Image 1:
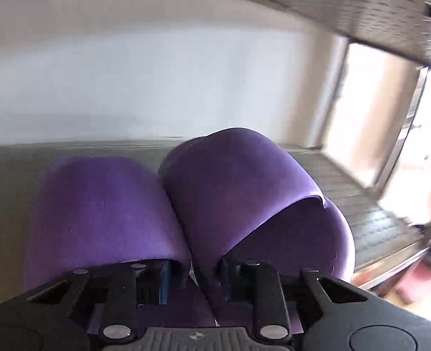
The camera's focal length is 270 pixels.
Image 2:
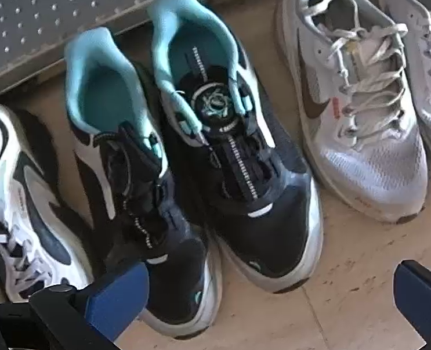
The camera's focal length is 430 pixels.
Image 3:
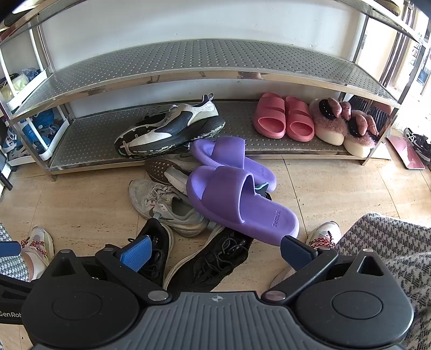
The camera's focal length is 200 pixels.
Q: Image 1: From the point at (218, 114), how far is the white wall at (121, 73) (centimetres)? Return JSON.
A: {"answer_cm": 21.0}
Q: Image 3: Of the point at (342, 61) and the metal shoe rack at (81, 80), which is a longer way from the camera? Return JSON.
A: {"answer": "point at (342, 61)"}
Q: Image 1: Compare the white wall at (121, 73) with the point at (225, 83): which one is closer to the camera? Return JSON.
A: {"answer": "white wall at (121, 73)"}
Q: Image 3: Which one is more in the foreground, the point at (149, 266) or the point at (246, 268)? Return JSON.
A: {"answer": "point at (149, 266)"}
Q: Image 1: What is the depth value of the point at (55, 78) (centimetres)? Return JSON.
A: {"answer_cm": 37.2}
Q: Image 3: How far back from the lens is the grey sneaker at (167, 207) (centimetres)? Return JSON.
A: {"answer_cm": 44.3}
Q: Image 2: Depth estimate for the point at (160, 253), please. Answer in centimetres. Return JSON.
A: {"answer_cm": 34.6}
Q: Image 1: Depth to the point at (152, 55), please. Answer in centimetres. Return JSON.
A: {"answer_cm": 42.3}
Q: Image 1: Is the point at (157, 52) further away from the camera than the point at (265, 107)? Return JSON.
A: {"answer": false}
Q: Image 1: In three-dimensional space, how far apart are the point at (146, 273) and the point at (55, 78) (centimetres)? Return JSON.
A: {"answer_cm": 43.0}
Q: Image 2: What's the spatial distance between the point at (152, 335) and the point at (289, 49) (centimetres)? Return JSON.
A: {"answer_cm": 29.3}
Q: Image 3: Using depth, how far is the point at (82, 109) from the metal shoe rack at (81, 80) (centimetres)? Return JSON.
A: {"answer_cm": 38.9}
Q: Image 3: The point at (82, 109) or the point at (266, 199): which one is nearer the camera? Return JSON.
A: {"answer": "point at (266, 199)"}
